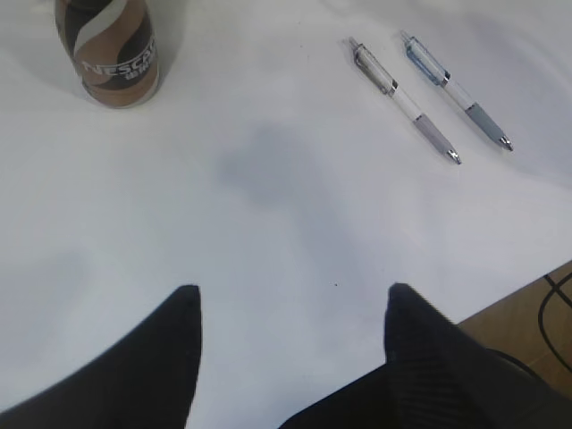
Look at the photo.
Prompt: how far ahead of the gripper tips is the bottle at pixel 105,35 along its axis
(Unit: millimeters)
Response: 172 mm

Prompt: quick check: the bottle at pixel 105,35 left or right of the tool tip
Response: left

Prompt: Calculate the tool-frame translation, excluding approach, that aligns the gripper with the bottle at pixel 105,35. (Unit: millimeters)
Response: left 108 mm and up 70 mm

